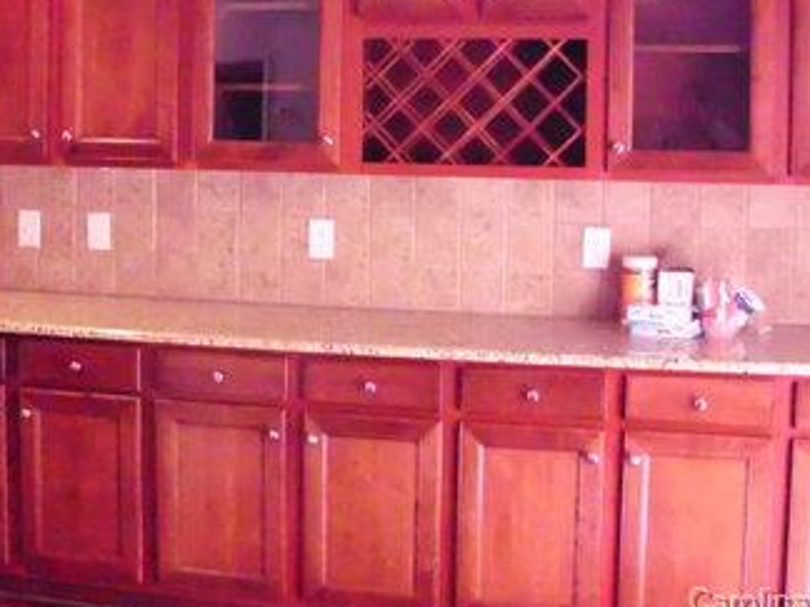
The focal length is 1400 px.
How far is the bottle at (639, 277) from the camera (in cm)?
435.5
